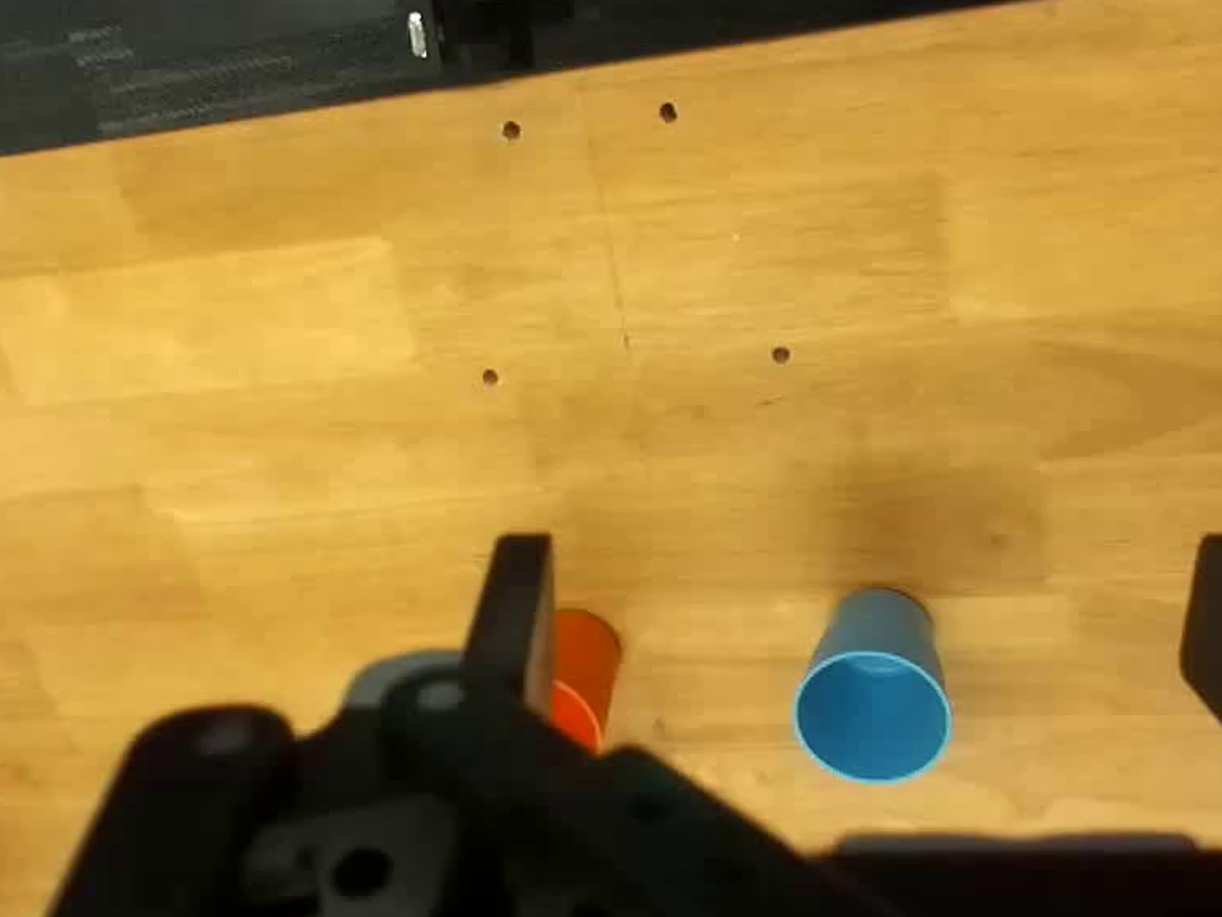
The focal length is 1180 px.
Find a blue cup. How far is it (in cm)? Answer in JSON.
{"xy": [869, 696], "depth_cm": 64.0}
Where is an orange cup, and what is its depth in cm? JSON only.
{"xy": [581, 635], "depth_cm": 66.3}
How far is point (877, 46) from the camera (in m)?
0.537
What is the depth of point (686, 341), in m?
0.614
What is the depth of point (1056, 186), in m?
0.543
